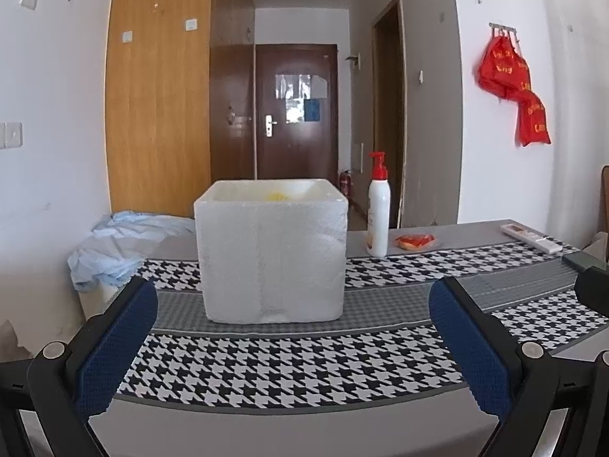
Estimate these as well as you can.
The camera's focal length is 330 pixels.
The table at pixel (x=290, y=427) and the foam box at pixel (x=271, y=250) sit about 198 millimeters from each other.
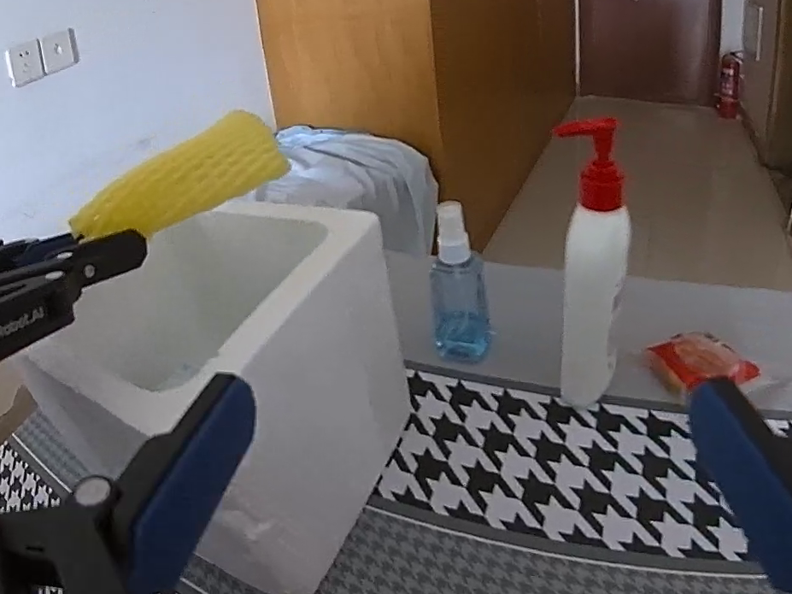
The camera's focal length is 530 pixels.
The houndstooth cloth at pixel (x=556, y=468) and the red packet at pixel (x=701, y=361) sit about 132 millimeters from each other.
